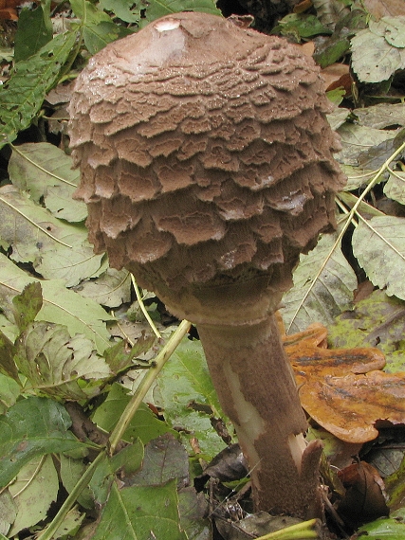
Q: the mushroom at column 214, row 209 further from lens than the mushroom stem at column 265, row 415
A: no
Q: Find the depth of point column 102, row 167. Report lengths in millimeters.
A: 223 mm
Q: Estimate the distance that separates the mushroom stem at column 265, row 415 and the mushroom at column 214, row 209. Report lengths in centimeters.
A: 7.5 cm
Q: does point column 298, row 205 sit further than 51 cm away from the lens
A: no
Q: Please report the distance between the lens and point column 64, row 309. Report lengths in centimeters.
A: 33.5 cm
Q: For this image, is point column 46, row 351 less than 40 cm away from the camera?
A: yes
